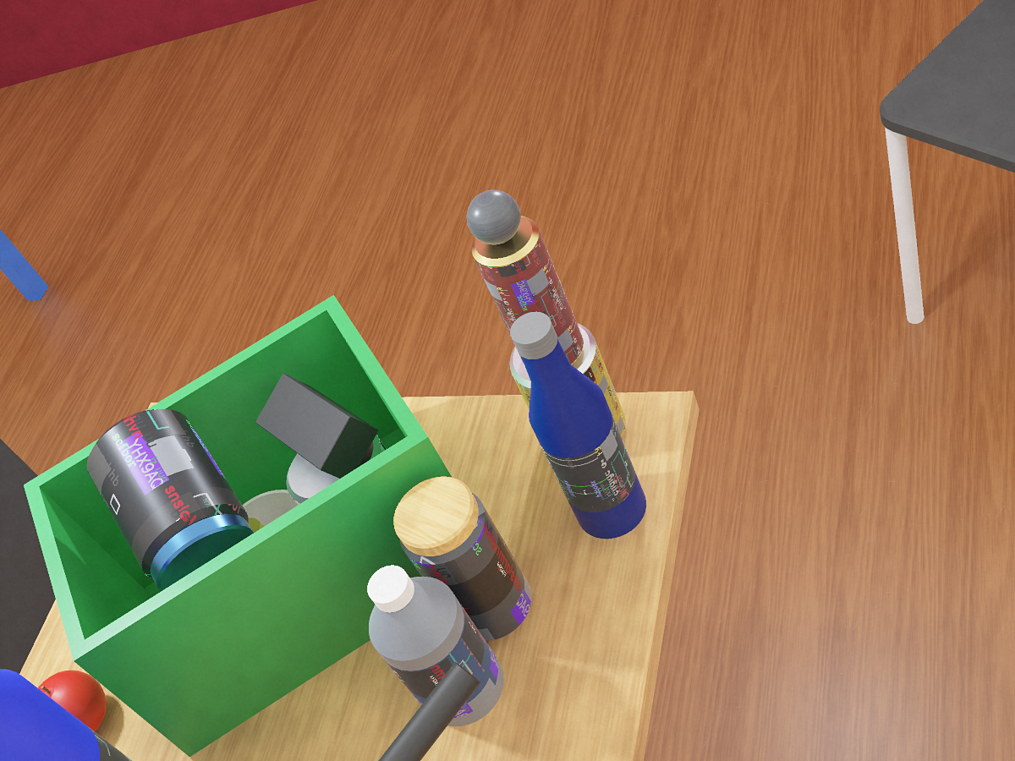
<question>What's the range from the camera to point <256, 687>? Roughly is fine.</question>
<answer>100 centimetres</answer>
<question>Find the distance between the can at <528, 283> and the camera. Roughly is fine.</question>
<answer>93 centimetres</answer>
<question>Relative to the camera, is point <536, 529> nearer than the ball at <493, 216>?</question>
<answer>no</answer>
